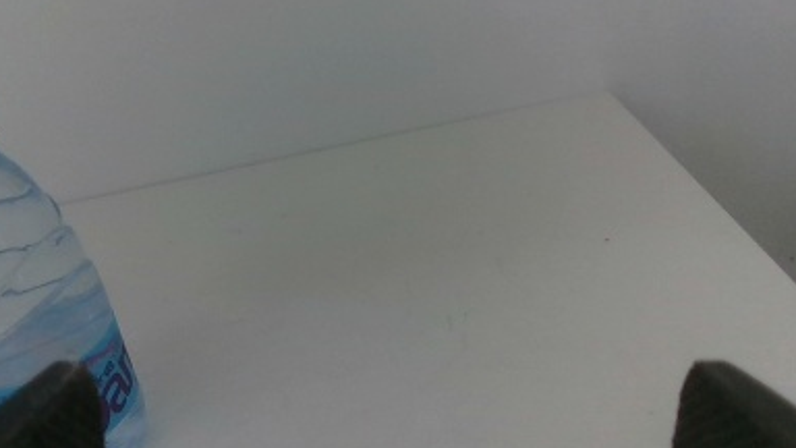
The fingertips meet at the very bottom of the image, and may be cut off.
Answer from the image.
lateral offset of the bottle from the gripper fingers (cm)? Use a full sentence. For the fingers to line up with the bottle, the hand should shift 12.2 centimetres left.
